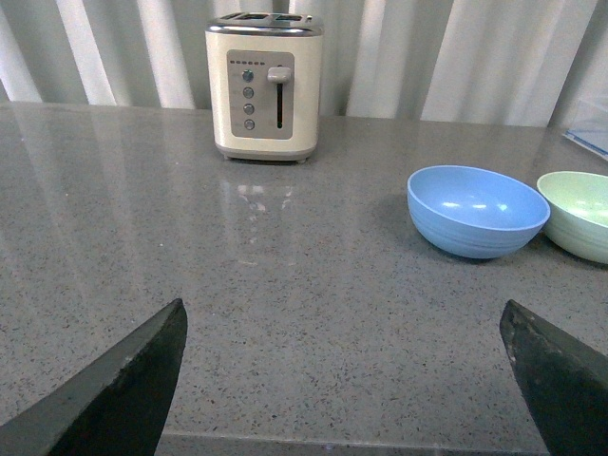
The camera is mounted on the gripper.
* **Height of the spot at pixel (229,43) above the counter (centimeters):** 16
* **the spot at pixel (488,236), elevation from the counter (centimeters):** 5
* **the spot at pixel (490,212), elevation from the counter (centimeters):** 2
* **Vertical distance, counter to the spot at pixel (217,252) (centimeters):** 0
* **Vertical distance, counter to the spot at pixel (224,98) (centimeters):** 10
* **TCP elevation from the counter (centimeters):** 15
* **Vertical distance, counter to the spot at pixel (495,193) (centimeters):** 4
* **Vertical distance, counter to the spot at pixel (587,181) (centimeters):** 5
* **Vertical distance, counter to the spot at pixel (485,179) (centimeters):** 5
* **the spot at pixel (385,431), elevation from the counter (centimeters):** 0
